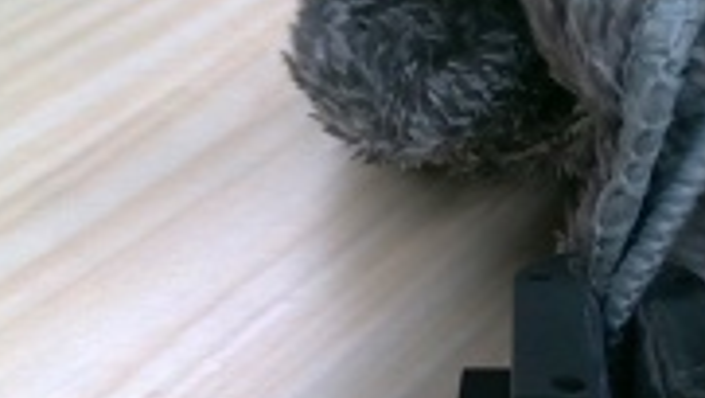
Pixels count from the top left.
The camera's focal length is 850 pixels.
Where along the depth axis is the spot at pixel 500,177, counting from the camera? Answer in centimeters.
That's 16.5 cm.

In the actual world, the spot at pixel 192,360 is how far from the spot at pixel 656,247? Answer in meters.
About 0.087 m apart.

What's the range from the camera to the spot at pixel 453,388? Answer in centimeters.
Approximately 13.9 cm.

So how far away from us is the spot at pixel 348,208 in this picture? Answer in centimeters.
It's roughly 16.3 cm from the lens.

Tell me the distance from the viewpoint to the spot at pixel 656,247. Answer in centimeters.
8.7 cm from the camera.

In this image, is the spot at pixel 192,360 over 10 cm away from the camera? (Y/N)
Y

